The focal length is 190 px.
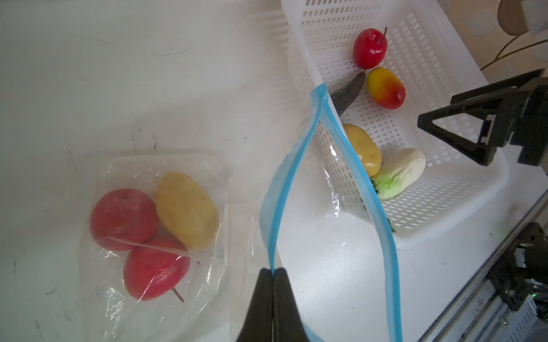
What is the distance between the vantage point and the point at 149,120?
27.4cm

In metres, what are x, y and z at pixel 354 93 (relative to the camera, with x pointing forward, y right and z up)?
(0.328, 0.139, 0.124)

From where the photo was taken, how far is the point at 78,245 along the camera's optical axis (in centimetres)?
22.3

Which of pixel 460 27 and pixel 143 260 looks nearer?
pixel 143 260

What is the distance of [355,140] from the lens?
28.1 cm

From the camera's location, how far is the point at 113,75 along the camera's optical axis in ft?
0.90

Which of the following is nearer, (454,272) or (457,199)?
(457,199)

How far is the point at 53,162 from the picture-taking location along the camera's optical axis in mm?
235

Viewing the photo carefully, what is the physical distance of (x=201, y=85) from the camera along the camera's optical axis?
303mm

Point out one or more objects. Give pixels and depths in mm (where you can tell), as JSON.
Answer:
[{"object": "bagged potato", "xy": [187, 210], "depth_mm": 216}, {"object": "bag", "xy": [207, 281], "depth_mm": 247}, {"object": "zipper", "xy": [283, 189]}]

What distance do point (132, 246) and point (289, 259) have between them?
19.5 cm

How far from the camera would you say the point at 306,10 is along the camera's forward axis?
0.935ft

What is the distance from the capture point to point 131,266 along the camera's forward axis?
202 mm

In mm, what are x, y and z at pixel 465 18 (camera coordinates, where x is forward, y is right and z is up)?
(542, 548, 407)

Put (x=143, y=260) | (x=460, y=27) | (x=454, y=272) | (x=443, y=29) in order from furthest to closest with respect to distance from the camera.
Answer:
1. (x=460, y=27)
2. (x=443, y=29)
3. (x=454, y=272)
4. (x=143, y=260)

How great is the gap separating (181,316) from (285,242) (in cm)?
15.4

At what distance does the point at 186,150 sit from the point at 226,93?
0.11m

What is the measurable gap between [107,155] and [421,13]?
1.719 ft
